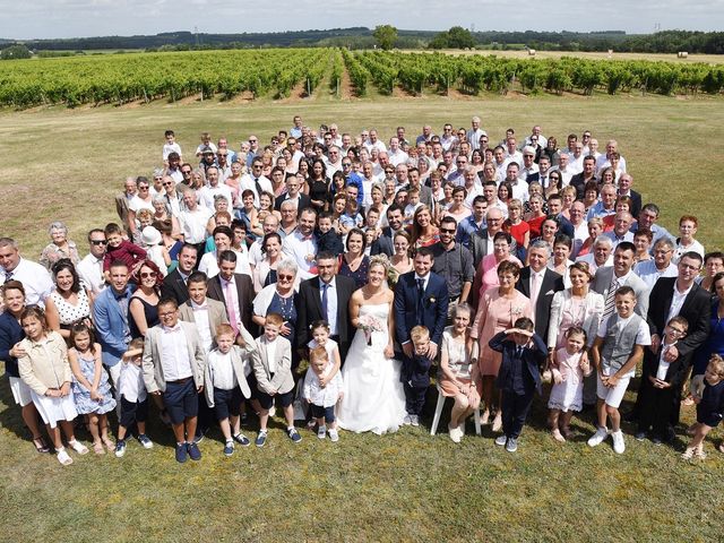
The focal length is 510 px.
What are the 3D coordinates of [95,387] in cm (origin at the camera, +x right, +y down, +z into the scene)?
(-300, 131, 569)

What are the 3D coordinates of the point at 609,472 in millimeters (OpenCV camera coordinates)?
(2737, 2224, 5598)

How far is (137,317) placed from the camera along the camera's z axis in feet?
18.6

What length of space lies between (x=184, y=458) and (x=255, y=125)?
26135 millimetres

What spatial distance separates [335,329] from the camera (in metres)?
6.32

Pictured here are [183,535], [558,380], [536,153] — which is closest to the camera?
[183,535]

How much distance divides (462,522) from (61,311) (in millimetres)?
4995

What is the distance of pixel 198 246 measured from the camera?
8.01 m

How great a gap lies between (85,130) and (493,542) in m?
30.6

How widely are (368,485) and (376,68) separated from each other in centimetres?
4932

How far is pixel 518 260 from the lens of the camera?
645 centimetres

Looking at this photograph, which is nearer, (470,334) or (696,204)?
(470,334)

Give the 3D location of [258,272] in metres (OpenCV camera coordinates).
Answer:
(-1.36, 0.01, 6.65)

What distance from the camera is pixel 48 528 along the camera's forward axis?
4996mm

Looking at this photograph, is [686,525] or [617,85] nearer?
[686,525]

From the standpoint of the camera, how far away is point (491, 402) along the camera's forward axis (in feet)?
21.3

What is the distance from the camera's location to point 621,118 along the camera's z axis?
96.9 feet

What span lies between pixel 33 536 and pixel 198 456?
65.7 inches

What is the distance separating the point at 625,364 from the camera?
5.61 meters

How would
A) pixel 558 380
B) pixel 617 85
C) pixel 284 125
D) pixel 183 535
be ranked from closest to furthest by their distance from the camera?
pixel 183 535 < pixel 558 380 < pixel 284 125 < pixel 617 85

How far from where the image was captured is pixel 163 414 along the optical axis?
635 centimetres

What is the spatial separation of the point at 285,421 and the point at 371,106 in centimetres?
3177

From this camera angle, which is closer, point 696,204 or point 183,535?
point 183,535
